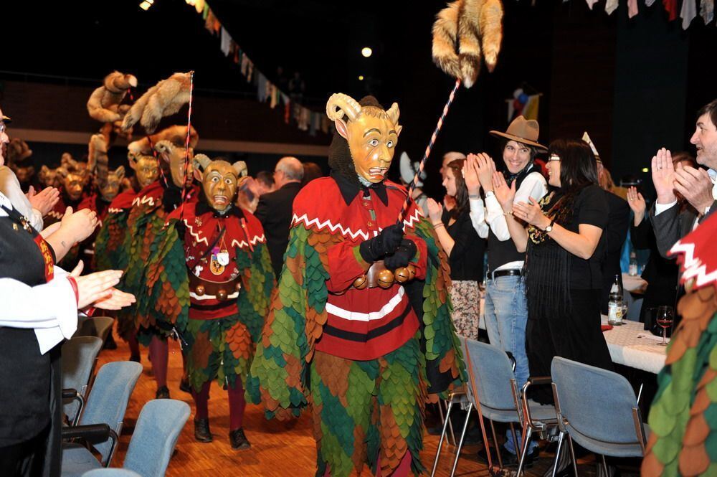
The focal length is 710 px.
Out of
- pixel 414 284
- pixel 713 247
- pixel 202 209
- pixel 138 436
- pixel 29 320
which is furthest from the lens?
pixel 202 209

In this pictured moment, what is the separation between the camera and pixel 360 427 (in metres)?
2.81

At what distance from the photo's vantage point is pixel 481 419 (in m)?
3.58

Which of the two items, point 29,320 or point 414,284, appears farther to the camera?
point 414,284

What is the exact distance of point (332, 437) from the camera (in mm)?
2801

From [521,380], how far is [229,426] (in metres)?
1.94

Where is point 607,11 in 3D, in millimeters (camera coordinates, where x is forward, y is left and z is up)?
(5203, -1815, 1651)

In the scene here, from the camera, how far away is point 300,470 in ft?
13.0

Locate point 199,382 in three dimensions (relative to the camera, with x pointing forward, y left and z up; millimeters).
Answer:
(4270, 950, -862)

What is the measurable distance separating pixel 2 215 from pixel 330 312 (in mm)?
1289

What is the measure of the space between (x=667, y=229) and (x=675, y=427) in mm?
1685

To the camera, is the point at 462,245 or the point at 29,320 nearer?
the point at 29,320

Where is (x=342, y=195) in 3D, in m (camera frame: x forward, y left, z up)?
(2.88, 0.07, 0.17)

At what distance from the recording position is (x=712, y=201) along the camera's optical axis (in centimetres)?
261

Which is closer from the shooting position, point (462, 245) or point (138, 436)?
point (138, 436)

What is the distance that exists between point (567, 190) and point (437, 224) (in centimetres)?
111

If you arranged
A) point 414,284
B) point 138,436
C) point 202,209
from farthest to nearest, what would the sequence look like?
point 202,209
point 414,284
point 138,436

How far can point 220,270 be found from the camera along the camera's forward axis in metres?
4.29

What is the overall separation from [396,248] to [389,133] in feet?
1.86

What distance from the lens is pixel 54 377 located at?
212cm

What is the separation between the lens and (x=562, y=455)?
3561 mm

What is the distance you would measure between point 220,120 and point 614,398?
13040 millimetres

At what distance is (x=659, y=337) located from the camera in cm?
358
